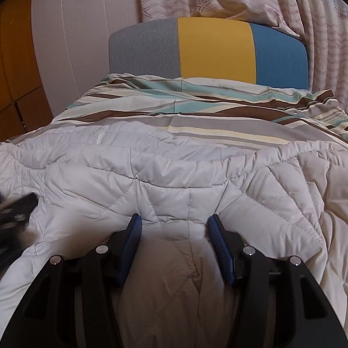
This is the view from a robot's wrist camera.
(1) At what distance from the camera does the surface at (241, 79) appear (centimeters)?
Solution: I'd estimate 67.6 cm.
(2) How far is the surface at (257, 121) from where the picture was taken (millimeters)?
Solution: Its depth is about 261 mm.
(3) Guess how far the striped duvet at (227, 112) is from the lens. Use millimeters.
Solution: It's roughly 306 mm from the lens.
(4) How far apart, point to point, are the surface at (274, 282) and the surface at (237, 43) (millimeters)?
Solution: Estimated: 914 mm.
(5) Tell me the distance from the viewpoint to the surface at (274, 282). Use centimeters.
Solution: It's about 5.6 cm away.
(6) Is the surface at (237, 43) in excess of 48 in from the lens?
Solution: no
